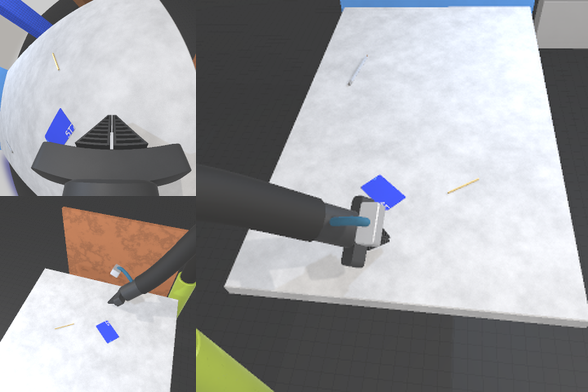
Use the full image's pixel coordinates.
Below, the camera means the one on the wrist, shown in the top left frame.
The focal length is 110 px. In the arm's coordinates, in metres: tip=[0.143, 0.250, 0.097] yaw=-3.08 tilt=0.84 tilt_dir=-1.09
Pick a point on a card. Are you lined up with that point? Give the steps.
Card: at (60, 129)
Spot straight below the gripper: (116, 117)
Offset right in the picture ≈ -0.110 m
Offset up in the picture ≈ -0.029 m
Picture right, in the arm's axes = (cos(yaw), sin(yaw)) = (cos(-3.08), sin(-3.08)) = (-0.998, -0.062)
Picture up, in the arm's axes = (-sin(yaw), cos(yaw)) = (0.062, -0.998)
Move = offset right × picture right + offset up × picture up = -0.110 × (-0.998, -0.062) + (-0.029) × (0.062, -0.998) = (0.108, 0.036) m
Goal = tip + move = (0.143, 0.250) + (0.108, 0.036) = (0.251, 0.286) m
Length of the move = √(0.108² + 0.036²) = 0.114 m
Lined up (within 0.02 m)? 0.114 ≥ 0.02, so no
